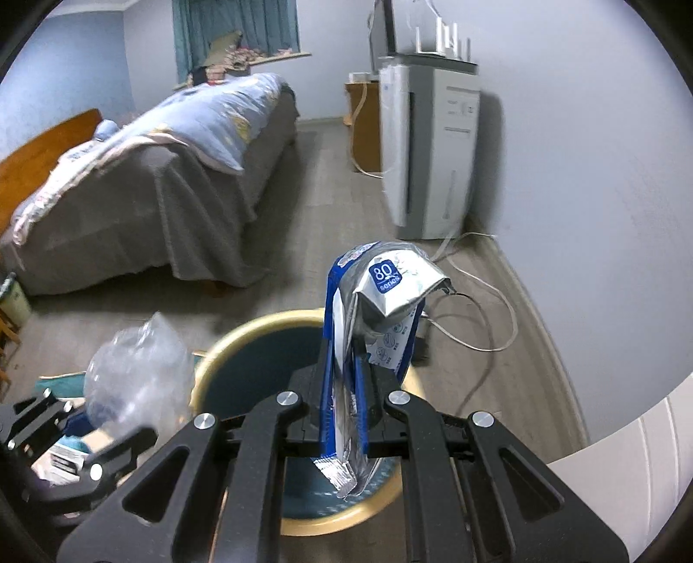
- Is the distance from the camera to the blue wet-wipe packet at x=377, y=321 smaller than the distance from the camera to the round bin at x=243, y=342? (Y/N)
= Y
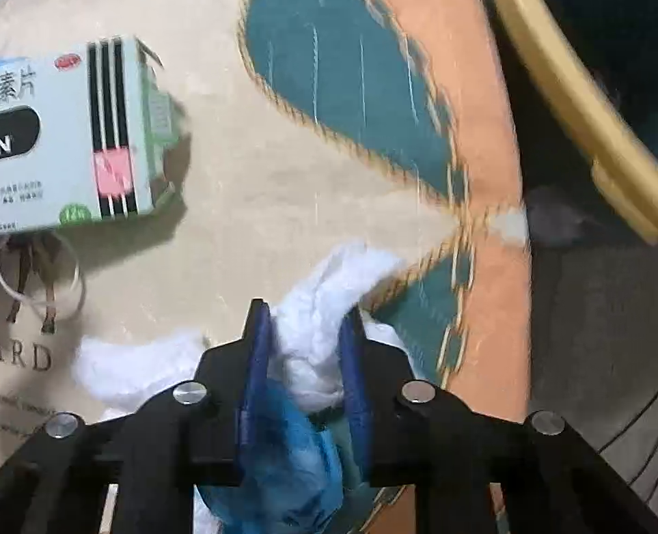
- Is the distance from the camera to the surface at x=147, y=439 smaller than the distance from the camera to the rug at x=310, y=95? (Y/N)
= Y
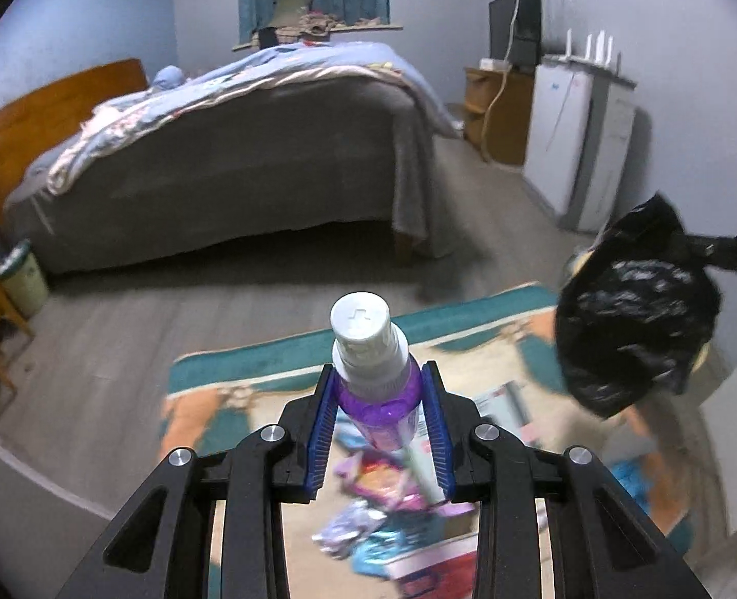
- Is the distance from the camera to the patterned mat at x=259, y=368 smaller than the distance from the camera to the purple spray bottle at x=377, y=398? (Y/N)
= N
